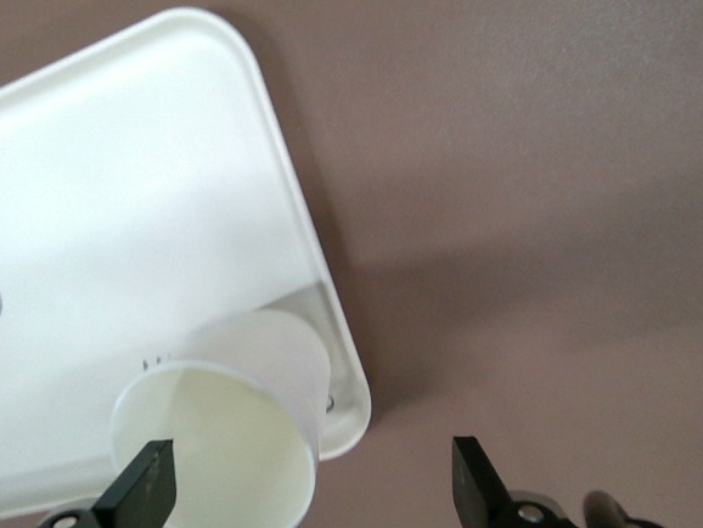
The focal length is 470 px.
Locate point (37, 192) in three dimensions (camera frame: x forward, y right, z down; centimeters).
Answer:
(23.7, -16.1, -3.6)

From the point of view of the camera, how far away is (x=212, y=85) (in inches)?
8.32

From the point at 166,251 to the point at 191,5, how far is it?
0.375 ft

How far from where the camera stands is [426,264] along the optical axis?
22.3 cm

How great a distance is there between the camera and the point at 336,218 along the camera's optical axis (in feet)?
0.73

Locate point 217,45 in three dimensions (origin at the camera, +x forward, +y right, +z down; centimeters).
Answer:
(20.6, -5.9, -9.6)

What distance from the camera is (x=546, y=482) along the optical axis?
241mm

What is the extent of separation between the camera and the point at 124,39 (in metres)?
0.21

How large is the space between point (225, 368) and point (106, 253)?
128mm

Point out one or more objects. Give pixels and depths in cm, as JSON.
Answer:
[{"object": "cup", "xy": [226, 436], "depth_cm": 19.5}]

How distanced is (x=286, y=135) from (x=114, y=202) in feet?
0.31

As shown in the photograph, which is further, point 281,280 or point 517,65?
point 281,280

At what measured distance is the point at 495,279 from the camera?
0.22 m

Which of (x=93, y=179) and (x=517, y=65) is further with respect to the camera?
(x=93, y=179)

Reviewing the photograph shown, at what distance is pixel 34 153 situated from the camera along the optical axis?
0.23 meters

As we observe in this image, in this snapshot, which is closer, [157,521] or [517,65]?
[157,521]

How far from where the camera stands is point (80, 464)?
0.28 metres

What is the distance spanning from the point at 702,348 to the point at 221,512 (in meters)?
0.22
